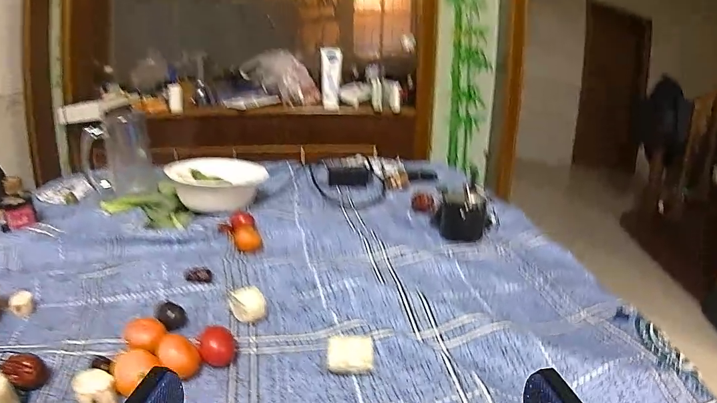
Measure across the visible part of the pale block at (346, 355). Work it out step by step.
Actual span ≈ 3.5 cm
Opposite edges: (325, 355), (374, 355)
Apparent span = 374 − 325 = 49 px
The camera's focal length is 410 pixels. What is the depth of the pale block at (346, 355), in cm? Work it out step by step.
Depth = focal length × actual span ÷ apparent span = 410 × 3.5 ÷ 49 = 29.3 cm
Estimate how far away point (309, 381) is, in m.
0.283
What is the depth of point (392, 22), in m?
1.118
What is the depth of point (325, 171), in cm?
77.5
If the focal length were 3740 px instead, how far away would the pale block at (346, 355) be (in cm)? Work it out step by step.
Depth = focal length × actual span ÷ apparent span = 3740 × 3.5 ÷ 49 = 267.1 cm
